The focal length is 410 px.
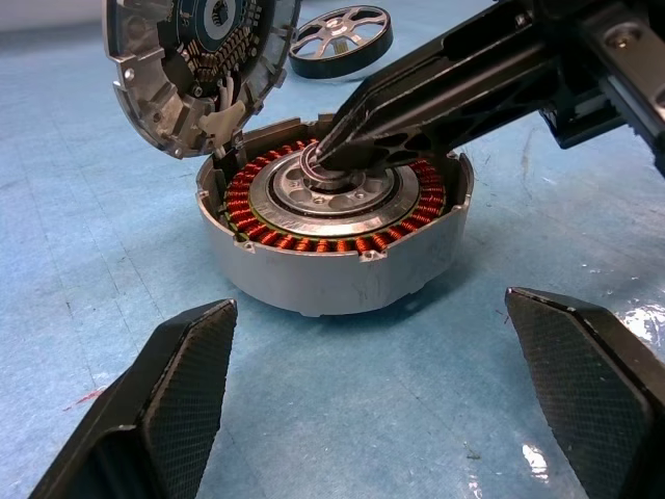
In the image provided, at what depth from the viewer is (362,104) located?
0.12 m

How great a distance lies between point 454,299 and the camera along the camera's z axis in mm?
139

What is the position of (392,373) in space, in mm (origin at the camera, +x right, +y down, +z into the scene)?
(17, 36, 119)

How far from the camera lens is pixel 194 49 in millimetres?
122

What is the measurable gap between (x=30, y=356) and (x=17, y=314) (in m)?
0.02

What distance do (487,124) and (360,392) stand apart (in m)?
0.08

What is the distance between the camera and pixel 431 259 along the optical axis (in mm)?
123

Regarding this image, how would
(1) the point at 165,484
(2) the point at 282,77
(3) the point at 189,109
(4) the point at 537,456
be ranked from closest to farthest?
(1) the point at 165,484
(4) the point at 537,456
(3) the point at 189,109
(2) the point at 282,77

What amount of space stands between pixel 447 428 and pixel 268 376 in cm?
5.1

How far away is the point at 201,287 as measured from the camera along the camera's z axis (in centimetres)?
14.7

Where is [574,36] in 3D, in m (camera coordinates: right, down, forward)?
(0.056, -0.050, 0.094)

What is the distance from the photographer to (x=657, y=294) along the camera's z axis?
139 mm

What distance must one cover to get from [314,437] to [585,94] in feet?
0.38

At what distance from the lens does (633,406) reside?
6.1 cm

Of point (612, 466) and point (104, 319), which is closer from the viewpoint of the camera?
point (612, 466)

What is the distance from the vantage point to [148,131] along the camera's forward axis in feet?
0.37

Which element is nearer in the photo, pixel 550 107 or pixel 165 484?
pixel 165 484

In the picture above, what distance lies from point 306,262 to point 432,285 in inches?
2.19

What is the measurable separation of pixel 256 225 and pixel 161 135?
0.124 ft

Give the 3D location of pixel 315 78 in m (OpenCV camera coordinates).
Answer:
(-0.012, -0.128, 0.299)

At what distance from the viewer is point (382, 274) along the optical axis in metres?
0.11

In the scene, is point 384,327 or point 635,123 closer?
point 635,123

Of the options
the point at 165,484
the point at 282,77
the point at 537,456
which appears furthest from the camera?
the point at 282,77
